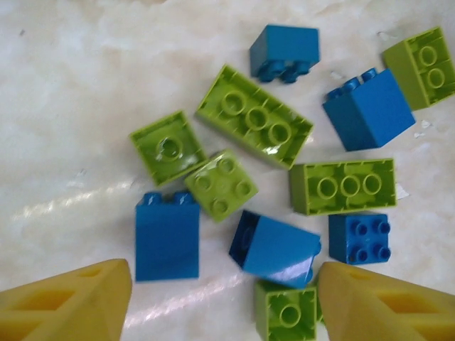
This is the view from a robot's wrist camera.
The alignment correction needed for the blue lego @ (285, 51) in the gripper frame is 3.3 centimeters to the right and 6.5 centimeters up.
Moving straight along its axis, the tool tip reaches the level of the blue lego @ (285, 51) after 9.8 centimeters.
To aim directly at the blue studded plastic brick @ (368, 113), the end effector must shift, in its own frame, up.
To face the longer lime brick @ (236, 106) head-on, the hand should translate 0.6 centimeters to the right and 3.5 centimeters up.
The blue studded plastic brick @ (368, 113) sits 13.1 centimeters from the gripper's fingertips.
